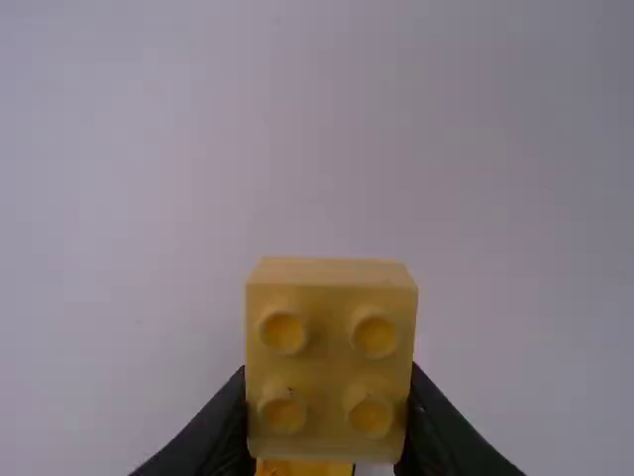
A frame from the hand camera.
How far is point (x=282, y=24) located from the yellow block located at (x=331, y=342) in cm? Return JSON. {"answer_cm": 27.7}
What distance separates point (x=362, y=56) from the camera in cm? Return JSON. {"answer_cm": 27.5}
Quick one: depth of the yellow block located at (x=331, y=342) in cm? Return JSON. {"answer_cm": 7.2}
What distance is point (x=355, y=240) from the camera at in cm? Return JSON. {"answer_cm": 24.5}
